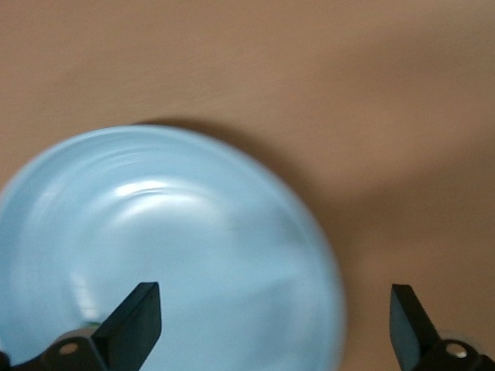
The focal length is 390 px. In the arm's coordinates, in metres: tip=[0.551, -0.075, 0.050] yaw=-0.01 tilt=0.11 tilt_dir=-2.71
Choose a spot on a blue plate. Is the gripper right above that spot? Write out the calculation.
Blue plate: pixel (120, 207)
Where the gripper would land: (289, 261)
Gap right in the image ≈ -0.096 m
Gap up in the image ≈ 0.028 m
Image right, in the arm's axes = (cos(yaw), sin(yaw)) = (cos(-0.01), sin(-0.01)) = (1.000, -0.010)
Image up, in the arm's axes = (-sin(yaw), cos(yaw)) = (0.010, 1.000)
Move = gap right × image right + gap up × image up = -0.096 × (1.000, -0.010) + 0.028 × (0.010, 1.000) = (-0.096, 0.029) m
Target = tip + move = (0.551, -0.075) + (-0.096, 0.029) = (0.455, -0.046) m
Length of the move = √((-0.096)² + 0.029²) = 0.100 m
Lined up (within 0.02 m)? 0.100 ≥ 0.02, so no
